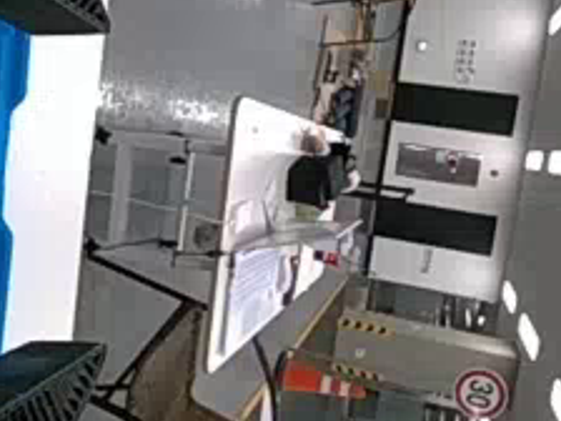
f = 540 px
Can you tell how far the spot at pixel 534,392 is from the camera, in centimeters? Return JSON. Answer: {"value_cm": 623}
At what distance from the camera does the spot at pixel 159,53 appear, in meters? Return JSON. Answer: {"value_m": 2.22}
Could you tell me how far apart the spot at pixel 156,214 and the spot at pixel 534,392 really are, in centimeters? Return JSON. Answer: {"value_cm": 563}
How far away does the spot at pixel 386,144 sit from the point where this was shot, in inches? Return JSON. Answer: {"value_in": 350}
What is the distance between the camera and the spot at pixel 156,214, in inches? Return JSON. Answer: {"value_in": 92}
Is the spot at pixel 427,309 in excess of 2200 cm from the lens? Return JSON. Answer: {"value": false}
